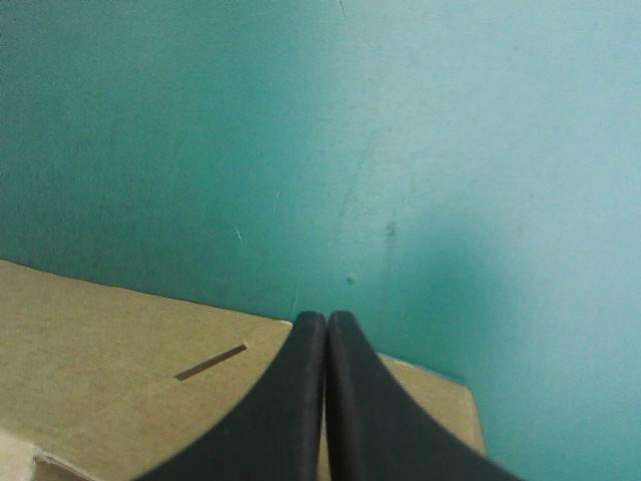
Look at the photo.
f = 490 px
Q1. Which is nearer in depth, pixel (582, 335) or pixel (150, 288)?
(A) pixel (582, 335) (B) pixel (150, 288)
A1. (A) pixel (582, 335)

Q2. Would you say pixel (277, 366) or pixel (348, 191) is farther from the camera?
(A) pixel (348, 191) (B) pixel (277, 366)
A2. (A) pixel (348, 191)

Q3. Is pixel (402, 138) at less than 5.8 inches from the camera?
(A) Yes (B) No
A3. (B) No

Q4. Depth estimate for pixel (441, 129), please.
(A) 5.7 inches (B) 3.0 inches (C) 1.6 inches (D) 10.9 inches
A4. (D) 10.9 inches

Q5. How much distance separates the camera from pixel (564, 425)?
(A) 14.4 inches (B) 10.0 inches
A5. (B) 10.0 inches

